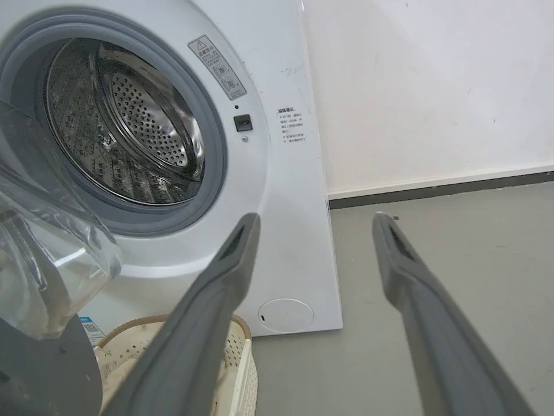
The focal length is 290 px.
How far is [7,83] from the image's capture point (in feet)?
1.31

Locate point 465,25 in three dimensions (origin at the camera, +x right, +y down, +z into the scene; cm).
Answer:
(47.7, -46.6, 65.1)

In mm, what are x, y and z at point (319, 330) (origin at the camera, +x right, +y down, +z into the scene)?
(89, 256, 588)

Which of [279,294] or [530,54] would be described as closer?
[279,294]

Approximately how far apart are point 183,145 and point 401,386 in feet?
2.51

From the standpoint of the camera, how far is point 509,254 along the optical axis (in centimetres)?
65.6

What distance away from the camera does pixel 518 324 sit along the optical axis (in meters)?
0.51

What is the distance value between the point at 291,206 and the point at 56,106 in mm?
434

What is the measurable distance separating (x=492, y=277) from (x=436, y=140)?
428 mm

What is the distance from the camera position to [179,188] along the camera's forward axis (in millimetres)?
812

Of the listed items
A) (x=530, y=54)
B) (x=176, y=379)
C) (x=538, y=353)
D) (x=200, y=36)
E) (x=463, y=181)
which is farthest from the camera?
(x=463, y=181)

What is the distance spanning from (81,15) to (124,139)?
474 millimetres

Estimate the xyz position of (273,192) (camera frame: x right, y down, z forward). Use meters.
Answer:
(-0.005, -0.023, 0.426)

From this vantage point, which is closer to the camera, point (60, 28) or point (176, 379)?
point (176, 379)

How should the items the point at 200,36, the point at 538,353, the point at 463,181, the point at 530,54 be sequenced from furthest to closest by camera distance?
1. the point at 463,181
2. the point at 530,54
3. the point at 538,353
4. the point at 200,36

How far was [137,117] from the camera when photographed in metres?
0.78

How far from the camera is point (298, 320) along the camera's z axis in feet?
1.89

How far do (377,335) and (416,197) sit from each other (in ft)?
1.78

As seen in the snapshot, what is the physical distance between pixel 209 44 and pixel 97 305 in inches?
21.89

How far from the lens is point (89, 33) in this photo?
350mm

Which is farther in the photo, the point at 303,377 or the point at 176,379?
the point at 303,377

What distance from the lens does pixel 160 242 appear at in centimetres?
52.6

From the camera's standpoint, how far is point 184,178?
847mm
